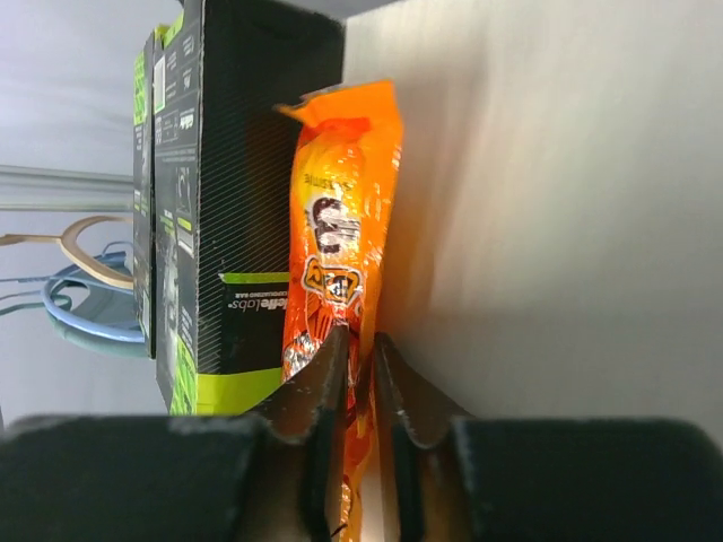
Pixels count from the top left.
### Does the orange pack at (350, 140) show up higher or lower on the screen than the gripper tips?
In the image, the orange pack at (350, 140) appears higher than the gripper tips.

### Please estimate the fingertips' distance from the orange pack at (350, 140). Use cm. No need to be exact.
My estimate: 6 centimetres.

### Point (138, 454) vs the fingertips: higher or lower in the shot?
Point (138, 454) is lower in the shot.

